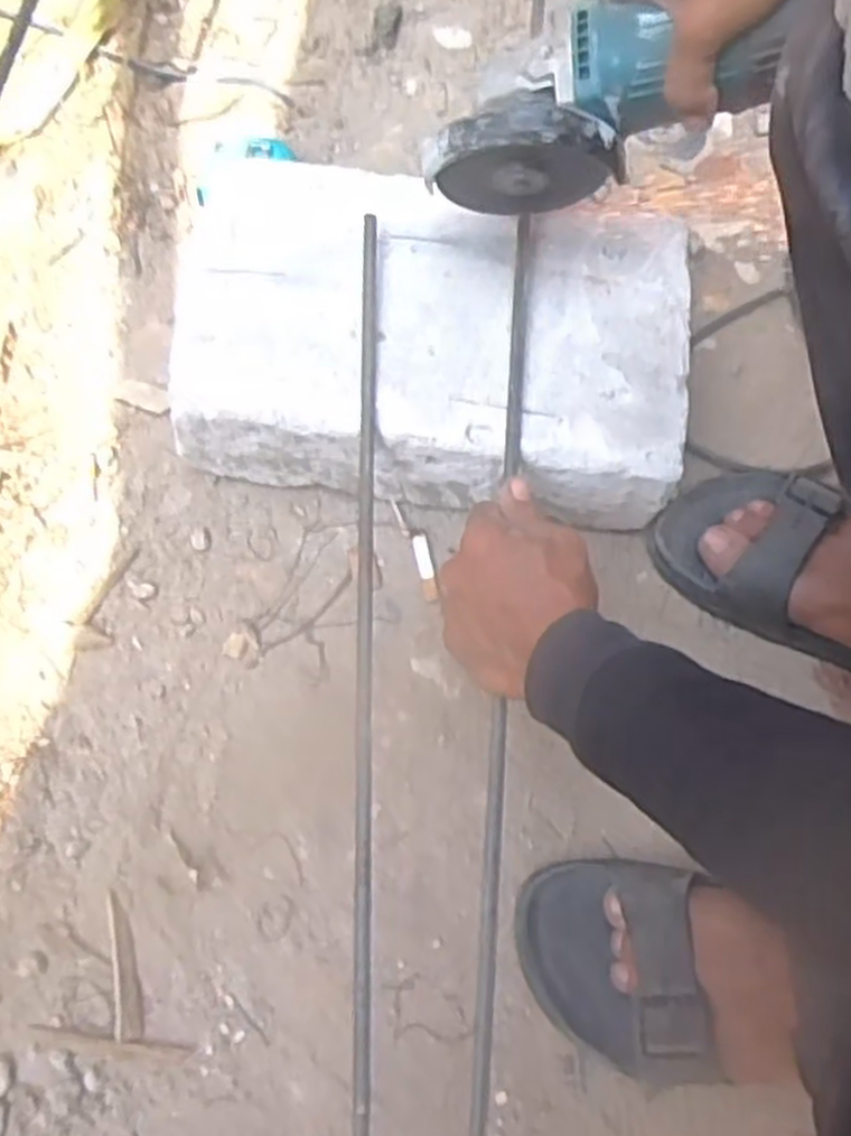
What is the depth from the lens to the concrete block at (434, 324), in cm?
59.5
